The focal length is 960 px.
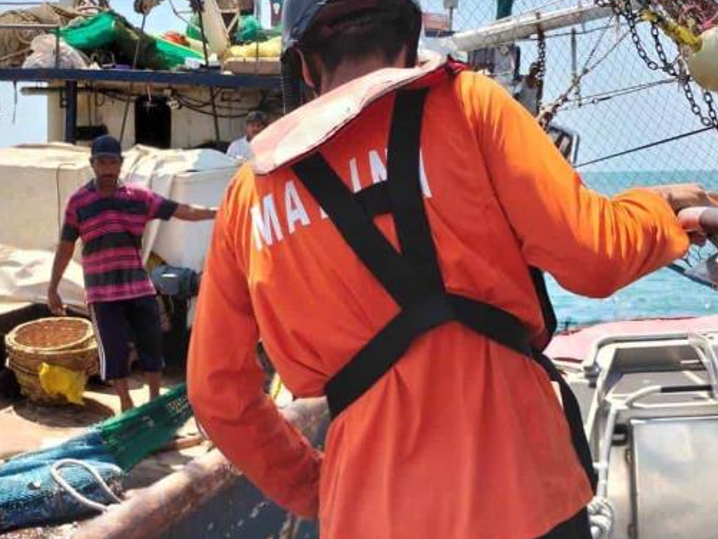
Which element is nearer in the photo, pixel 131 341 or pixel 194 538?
pixel 194 538

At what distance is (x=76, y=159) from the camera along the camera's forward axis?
26.8ft

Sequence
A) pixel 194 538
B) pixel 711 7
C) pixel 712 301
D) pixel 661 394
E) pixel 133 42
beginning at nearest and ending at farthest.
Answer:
pixel 194 538
pixel 661 394
pixel 711 7
pixel 133 42
pixel 712 301

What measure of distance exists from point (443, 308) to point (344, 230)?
184 mm

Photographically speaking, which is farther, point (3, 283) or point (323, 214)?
point (3, 283)

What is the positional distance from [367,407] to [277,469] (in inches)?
13.6

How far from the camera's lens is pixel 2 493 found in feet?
14.3

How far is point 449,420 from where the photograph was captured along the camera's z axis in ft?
4.62

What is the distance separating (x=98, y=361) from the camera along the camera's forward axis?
634 cm

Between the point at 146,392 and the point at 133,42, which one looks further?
the point at 133,42

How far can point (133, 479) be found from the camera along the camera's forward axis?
500 cm

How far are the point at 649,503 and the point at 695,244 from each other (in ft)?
6.23

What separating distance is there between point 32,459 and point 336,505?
3454 mm

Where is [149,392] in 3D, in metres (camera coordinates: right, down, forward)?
(-1.34, 0.78, 6.11)

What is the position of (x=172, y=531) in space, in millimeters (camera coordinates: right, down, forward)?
(-409, 572, 2103)

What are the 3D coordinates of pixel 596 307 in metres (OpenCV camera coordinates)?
(5.68, 0.90, 23.24)

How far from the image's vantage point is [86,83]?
33.3ft

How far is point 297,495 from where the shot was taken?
1.72 meters

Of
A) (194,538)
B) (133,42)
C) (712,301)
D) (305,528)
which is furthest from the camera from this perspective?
(712,301)

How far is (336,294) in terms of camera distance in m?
1.43

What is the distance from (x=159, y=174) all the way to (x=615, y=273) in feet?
21.3

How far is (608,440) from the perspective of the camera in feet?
11.4

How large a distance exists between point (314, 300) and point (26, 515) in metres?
3.43
